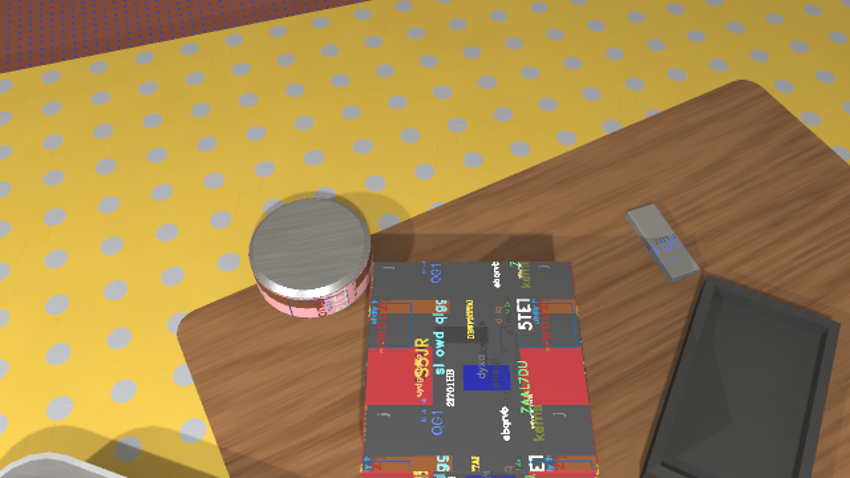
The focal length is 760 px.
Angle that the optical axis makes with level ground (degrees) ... 55
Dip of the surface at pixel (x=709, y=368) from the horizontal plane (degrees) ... 0
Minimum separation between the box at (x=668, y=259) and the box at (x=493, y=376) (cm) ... 9.7
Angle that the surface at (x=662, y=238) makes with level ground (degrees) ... 0
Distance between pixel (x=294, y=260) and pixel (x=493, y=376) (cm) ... 17.8
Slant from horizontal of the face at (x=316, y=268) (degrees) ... 0
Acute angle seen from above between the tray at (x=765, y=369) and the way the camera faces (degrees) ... 27
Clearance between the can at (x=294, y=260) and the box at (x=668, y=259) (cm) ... 19.5
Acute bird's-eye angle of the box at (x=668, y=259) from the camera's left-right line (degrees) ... 69
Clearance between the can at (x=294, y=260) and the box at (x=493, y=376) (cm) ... 3.0
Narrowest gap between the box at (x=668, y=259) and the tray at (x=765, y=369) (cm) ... 1.2
